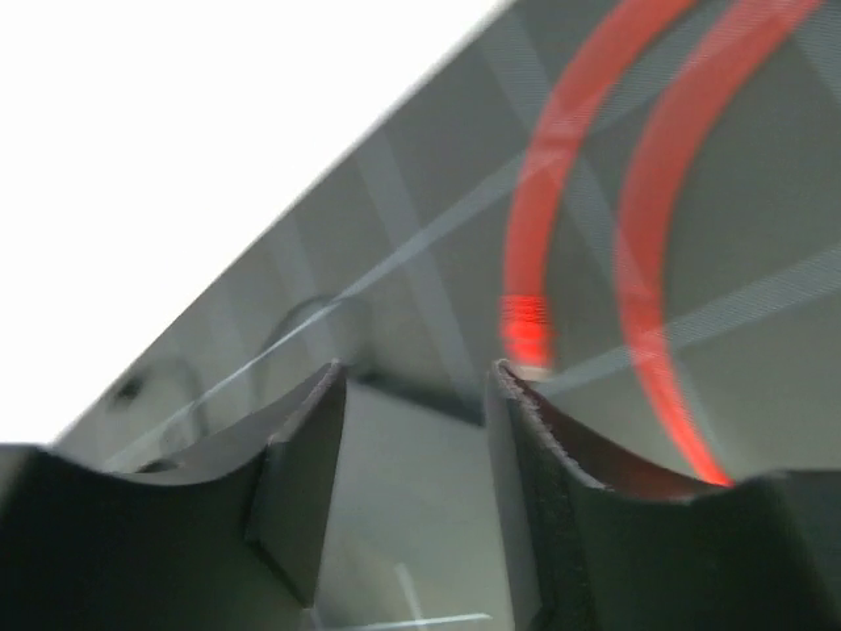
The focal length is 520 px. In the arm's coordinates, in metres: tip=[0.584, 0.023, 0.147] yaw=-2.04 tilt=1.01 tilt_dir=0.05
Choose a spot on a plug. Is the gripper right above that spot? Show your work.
Plug: pixel (526, 330)
Going straight down, the gripper lands at: (578, 342)
Error right in the picture ≈ -0.027 m
Error up in the picture ≈ 0.004 m
Picture right, in the arm's axes = (cos(yaw), sin(yaw)) = (cos(-2.04), sin(-2.04)) = (-0.452, -0.892)
Picture up, in the arm's axes = (-sin(yaw), cos(yaw)) = (0.892, -0.452)
Move = error right × picture right + error up × picture up = -0.027 × (-0.452, -0.892) + 0.004 × (0.892, -0.452) = (0.016, 0.022) m
Goal = tip + move = (0.584, 0.023) + (0.016, 0.022) = (0.600, 0.045) m
Length of the move = √(0.016² + 0.022²) = 0.027 m
Lined up (within 0.02 m)? 0.027 ≥ 0.02, so no
